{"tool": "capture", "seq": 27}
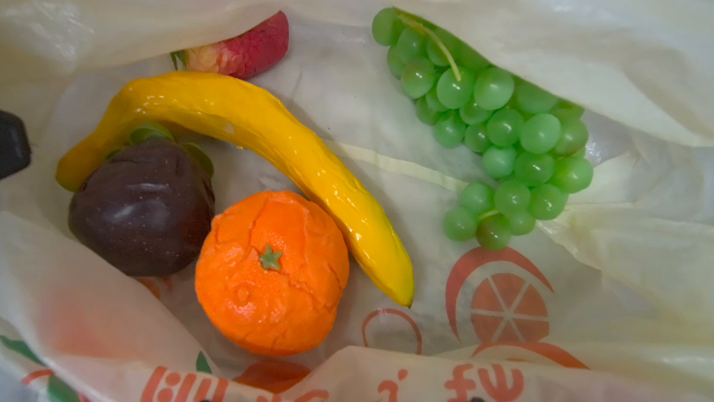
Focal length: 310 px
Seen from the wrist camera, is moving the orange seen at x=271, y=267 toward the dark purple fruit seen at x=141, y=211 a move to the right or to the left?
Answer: left
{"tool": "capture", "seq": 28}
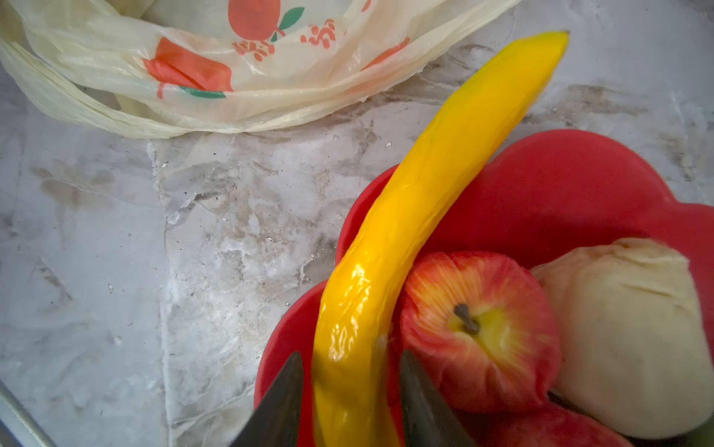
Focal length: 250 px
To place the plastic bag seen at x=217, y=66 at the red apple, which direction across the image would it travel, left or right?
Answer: right
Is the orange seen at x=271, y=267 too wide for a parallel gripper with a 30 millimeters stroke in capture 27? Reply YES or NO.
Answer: YES
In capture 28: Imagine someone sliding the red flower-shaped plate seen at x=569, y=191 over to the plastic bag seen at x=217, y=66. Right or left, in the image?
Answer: left
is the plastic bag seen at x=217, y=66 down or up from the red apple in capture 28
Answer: up
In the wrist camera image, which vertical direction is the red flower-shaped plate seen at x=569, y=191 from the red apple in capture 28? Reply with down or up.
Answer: up
